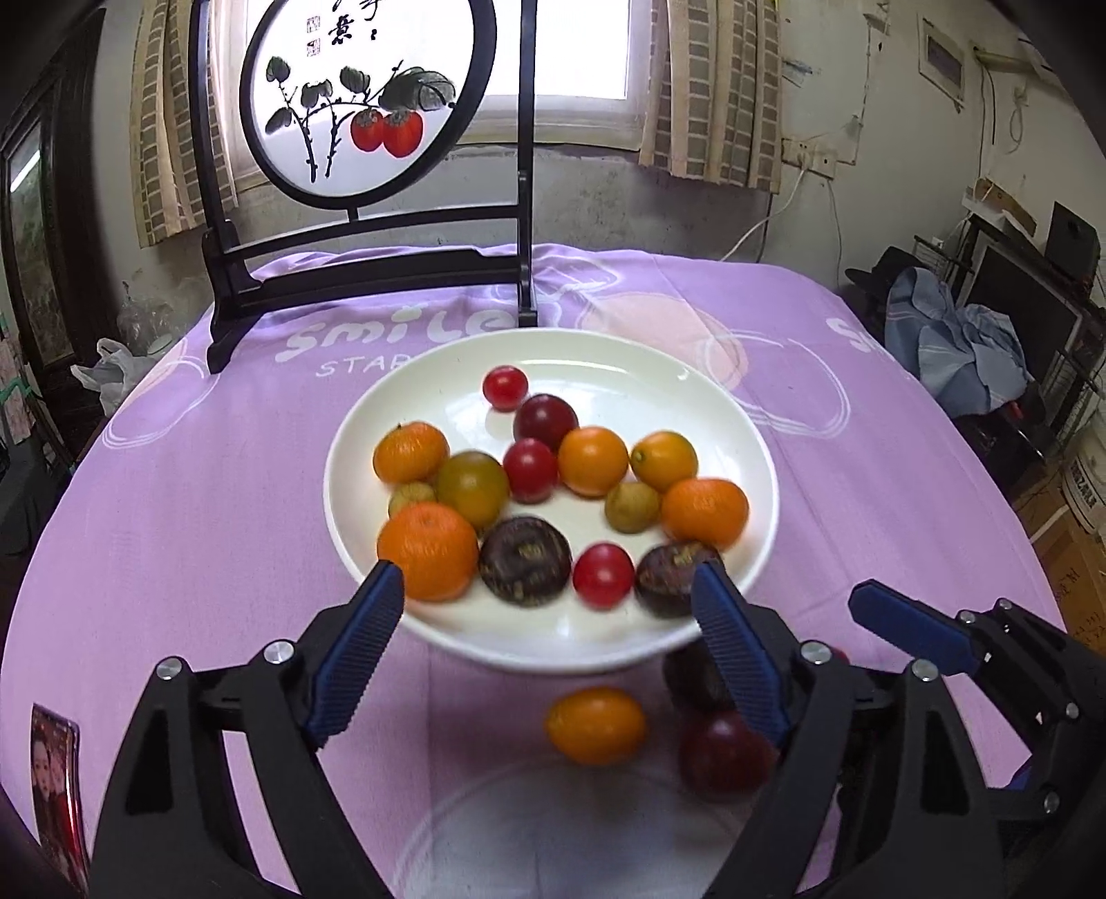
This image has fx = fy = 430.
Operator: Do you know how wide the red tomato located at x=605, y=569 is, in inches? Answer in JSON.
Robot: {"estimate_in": 1.1}
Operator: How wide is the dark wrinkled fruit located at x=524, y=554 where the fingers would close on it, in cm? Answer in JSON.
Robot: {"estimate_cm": 4.1}
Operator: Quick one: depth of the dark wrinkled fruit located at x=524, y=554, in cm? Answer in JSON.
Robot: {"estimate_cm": 18.7}
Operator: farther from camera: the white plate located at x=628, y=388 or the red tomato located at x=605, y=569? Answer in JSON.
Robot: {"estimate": "white plate"}
